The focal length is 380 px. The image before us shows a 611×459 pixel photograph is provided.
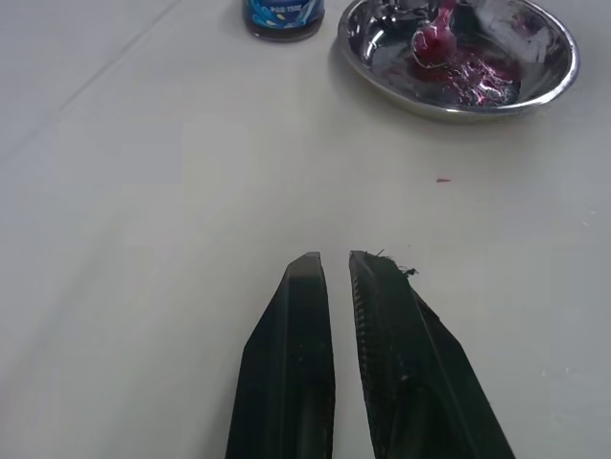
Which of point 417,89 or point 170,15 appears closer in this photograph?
point 417,89

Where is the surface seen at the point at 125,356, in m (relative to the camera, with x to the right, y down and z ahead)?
(-0.071, 0.050, 0.149)

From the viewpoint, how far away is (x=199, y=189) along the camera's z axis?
0.196m

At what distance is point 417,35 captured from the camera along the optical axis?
25.3cm

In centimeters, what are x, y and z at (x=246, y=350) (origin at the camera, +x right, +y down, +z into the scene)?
(-1.0, 2.1, 6.6)

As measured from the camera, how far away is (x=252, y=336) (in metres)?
0.068

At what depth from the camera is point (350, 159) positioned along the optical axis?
0.682 ft

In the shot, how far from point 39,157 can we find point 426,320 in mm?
228

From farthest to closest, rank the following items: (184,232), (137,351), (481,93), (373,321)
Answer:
(481,93) → (184,232) → (137,351) → (373,321)

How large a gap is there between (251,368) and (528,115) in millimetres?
235

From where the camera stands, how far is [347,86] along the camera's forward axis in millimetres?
243

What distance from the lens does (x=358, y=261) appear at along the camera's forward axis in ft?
0.287

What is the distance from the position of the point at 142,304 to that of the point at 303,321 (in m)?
0.117

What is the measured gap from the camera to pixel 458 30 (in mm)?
261

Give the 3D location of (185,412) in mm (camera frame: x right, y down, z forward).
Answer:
(-43, 66, 137)

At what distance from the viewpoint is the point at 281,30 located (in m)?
0.263

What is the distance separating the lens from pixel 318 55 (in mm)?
262

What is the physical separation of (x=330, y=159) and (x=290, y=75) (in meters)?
0.080

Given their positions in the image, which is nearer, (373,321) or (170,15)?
(373,321)

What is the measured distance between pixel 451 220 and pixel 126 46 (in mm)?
248

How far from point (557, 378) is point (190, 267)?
0.155 meters

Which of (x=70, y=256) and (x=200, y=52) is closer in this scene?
(x=70, y=256)

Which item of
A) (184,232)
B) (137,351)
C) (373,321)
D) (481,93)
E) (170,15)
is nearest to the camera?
(373,321)
